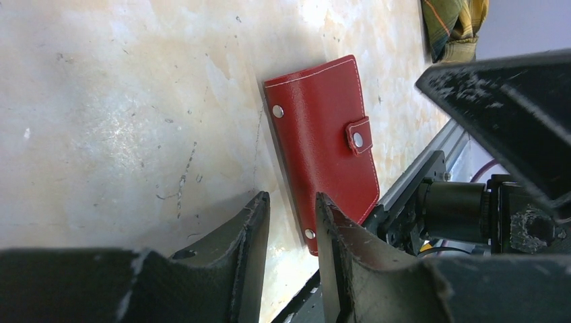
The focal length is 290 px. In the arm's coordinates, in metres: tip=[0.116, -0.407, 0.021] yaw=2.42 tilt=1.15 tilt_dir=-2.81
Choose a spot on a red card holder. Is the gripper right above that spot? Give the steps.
Red card holder: pixel (322, 126)
Spot straight below the gripper: (271, 197)
Offset right in the picture: about 0.013 m
Offset up in the picture: about 0.038 m
Picture right, in the arm's axes = (cos(yaw), sin(yaw)) = (cos(2.42), sin(2.42)) = (-0.751, 0.661)
Picture up, in the arm's axes = (-sin(yaw), cos(yaw)) = (-0.661, -0.751)
Move = offset right * picture right + offset up * picture up = 0.013 * (-0.751, 0.661) + 0.038 * (-0.661, -0.751) = (-0.035, -0.020) m
Target = tip + move = (0.116, -0.407) + (-0.035, -0.020) = (0.081, -0.427) m
Distance to move = sqrt((-0.035)^2 + (-0.020)^2) = 0.040 m
Lined up (within 0.02 m)? 0.040 >= 0.02, so no
